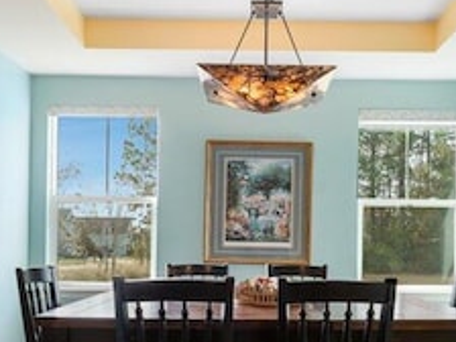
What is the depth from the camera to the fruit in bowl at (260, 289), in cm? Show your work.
Opposite edges: (236, 291), (278, 291)
Actual size across the view ≈ 17.3 cm
Apparent size = 278 − 236 = 42 px
Focal length ≈ 640 px
Depth = focal length × actual size / apparent size = 640 × 17.3 / 42 = 263.6 cm
